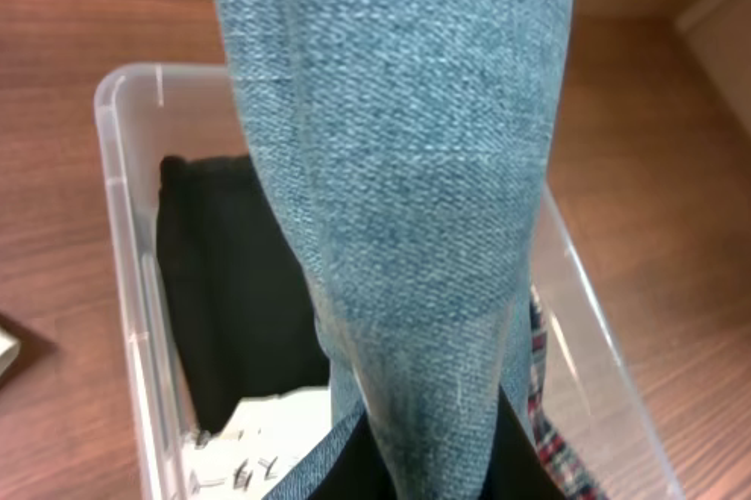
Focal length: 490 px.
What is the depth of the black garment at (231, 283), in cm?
30.9
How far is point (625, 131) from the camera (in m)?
0.680
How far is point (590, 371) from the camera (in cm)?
33.6
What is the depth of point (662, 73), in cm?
79.4
